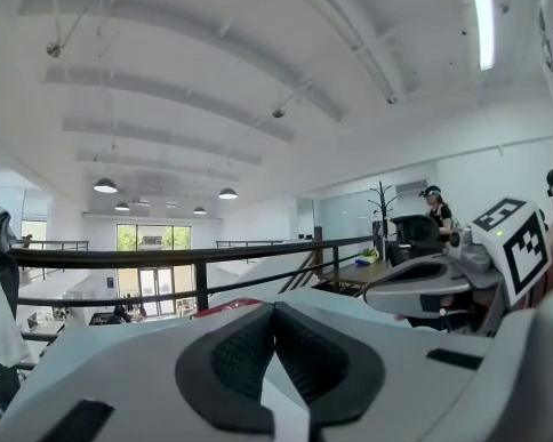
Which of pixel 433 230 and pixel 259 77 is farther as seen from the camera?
pixel 259 77

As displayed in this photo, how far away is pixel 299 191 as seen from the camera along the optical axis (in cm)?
442.9

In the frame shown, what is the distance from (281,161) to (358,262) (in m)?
3.905

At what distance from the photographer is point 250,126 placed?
3585 millimetres

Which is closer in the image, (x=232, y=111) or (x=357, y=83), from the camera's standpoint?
(x=357, y=83)

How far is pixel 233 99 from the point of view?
2946 millimetres

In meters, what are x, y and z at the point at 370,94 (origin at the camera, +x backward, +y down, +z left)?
(-2.619, -2.423, -1.801)

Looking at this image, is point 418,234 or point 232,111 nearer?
point 418,234

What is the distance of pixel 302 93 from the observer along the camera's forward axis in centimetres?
258.8

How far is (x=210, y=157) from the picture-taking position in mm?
4647

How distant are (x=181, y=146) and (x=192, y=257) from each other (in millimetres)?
4100

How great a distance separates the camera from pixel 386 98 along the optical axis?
7.883 feet

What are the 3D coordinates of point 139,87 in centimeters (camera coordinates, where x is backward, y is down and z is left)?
(-199.0, -226.5, 228.9)

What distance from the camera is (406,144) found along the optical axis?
2547 millimetres

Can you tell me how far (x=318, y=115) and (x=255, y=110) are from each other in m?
1.381

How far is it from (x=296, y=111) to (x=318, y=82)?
0.871m

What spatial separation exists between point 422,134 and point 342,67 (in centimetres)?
176.9

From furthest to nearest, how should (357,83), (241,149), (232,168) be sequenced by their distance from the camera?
1. (232,168)
2. (241,149)
3. (357,83)

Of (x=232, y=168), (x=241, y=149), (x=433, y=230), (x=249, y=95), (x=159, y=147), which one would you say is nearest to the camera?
(x=433, y=230)

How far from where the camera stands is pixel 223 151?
4530 mm

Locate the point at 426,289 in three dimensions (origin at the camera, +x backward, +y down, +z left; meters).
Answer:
(-0.119, 0.061, -0.134)

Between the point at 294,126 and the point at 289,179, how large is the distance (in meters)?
1.426

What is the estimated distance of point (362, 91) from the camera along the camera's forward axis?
102.23 inches
